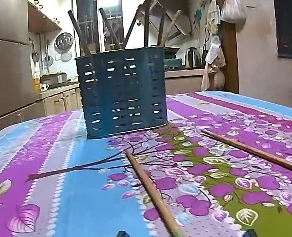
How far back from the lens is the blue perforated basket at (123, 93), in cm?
Around 40.9 cm.
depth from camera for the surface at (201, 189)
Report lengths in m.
Around 0.204 m.
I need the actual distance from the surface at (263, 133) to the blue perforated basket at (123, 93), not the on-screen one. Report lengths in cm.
Around 23.0 cm.
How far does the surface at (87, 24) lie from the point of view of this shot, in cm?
Around 361.8 cm.
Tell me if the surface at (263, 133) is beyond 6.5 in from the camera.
Yes.
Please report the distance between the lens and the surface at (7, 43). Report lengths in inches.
Around 40.9 in.
